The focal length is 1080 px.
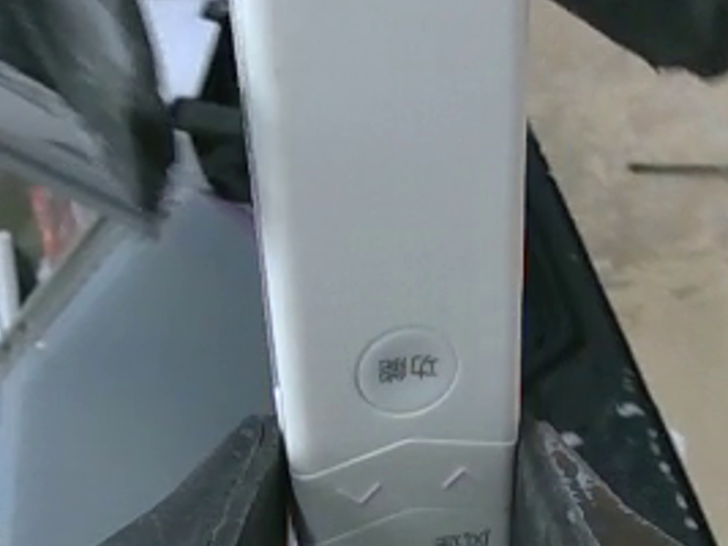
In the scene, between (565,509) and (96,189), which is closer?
(565,509)

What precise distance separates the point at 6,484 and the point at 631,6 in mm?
805

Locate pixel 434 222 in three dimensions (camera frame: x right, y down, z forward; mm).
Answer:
(8, -5, 114)

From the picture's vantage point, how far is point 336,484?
129 millimetres

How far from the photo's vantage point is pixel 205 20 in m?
0.422

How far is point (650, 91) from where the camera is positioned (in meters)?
0.454

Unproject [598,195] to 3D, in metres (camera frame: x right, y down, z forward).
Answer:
(0.100, -0.033, 0.454)

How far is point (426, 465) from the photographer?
129 millimetres

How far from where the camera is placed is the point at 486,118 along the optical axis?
4.30 inches

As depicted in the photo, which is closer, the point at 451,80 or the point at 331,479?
the point at 451,80

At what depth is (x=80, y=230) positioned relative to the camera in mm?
951

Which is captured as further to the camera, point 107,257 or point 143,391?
point 107,257

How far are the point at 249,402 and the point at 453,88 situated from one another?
506 mm

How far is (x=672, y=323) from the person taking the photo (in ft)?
1.294

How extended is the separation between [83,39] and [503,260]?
4.9cm

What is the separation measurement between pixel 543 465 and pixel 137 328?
0.669 meters

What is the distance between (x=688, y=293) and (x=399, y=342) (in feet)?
0.975

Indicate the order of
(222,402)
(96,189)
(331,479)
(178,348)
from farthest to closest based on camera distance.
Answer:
(96,189) → (178,348) → (222,402) → (331,479)

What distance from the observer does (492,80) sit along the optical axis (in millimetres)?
107

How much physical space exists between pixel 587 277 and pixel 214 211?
1.191 ft

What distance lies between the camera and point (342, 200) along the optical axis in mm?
111

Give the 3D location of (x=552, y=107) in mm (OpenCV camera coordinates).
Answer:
(89, -77, 504)

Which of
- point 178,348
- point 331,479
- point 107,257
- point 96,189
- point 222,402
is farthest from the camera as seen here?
point 107,257
